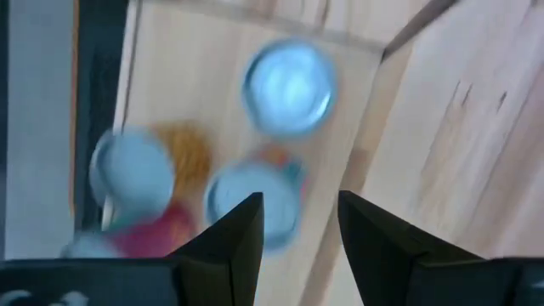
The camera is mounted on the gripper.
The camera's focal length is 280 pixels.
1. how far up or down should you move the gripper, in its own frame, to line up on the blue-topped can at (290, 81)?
The gripper should go 4.0 cm up.
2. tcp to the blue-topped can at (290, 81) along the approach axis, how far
About 9.1 cm, forward only.
